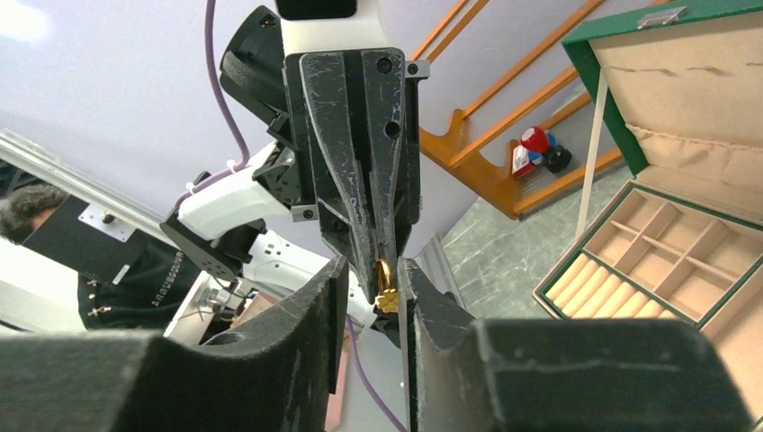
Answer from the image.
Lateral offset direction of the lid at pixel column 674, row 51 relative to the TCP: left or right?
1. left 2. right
2
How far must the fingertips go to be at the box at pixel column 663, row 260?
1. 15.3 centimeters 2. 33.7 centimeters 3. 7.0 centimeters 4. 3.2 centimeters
2
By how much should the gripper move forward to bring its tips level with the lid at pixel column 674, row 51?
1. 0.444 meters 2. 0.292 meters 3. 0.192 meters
3
